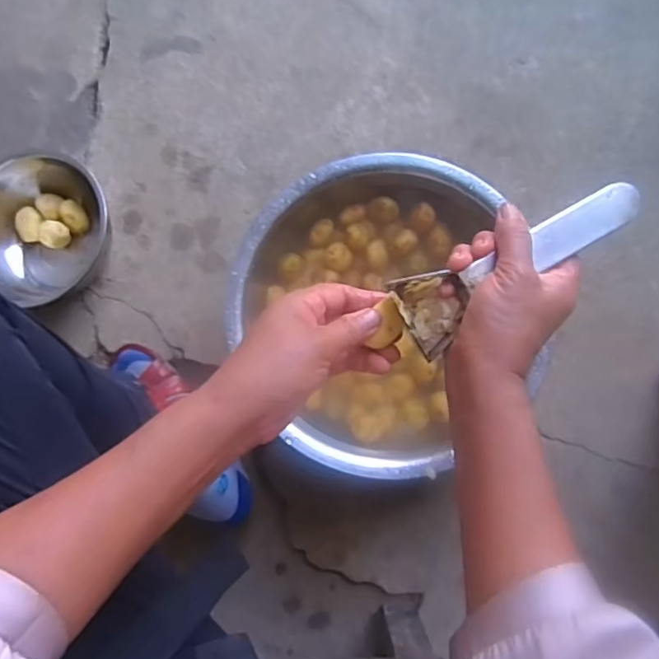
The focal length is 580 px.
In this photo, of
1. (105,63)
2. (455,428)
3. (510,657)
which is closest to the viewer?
(510,657)

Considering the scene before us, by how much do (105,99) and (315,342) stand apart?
0.61 m

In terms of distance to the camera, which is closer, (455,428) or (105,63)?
(455,428)

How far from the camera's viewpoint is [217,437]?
0.33 meters

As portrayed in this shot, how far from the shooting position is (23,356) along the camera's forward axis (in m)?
0.35

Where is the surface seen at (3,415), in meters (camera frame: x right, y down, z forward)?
(-0.184, 0.049, 0.332)

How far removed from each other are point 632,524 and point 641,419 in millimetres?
123

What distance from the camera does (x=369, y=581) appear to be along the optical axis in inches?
26.91

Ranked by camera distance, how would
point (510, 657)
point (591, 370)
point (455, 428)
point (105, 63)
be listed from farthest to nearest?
1. point (105, 63)
2. point (591, 370)
3. point (455, 428)
4. point (510, 657)

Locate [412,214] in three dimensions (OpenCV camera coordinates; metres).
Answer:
(0.097, -0.134, 0.670)

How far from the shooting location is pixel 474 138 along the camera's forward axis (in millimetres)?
752

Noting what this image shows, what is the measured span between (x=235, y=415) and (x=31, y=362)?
0.14m

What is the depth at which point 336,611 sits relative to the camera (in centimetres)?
68.7

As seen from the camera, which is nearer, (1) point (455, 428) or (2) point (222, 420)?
(2) point (222, 420)

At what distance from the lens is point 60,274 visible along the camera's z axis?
0.75 metres

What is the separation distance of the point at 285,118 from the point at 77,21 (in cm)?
32.4

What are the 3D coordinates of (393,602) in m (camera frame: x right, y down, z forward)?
(0.075, 0.318, 0.676)

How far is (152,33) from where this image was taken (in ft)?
2.58

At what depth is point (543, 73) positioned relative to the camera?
2.500 feet

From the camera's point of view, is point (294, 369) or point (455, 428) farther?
point (455, 428)

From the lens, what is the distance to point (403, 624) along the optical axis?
0.60 m

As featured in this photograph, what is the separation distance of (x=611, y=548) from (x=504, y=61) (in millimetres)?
632

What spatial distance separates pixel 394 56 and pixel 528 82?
18.3 centimetres
